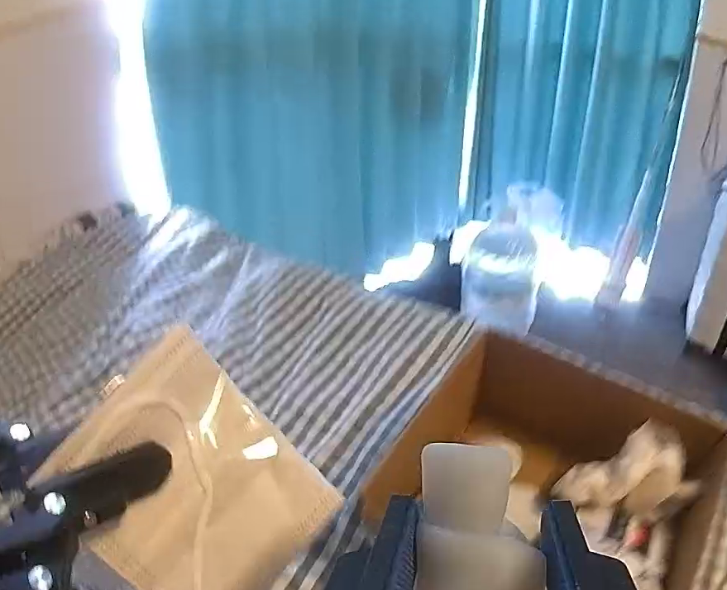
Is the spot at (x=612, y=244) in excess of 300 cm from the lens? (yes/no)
No.
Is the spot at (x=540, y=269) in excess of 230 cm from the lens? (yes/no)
No.
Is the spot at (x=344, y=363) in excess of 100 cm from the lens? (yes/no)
No.
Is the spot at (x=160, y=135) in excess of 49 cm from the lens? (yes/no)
Yes.
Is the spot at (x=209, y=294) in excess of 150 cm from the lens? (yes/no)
No.
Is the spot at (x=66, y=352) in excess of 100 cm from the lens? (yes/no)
No.
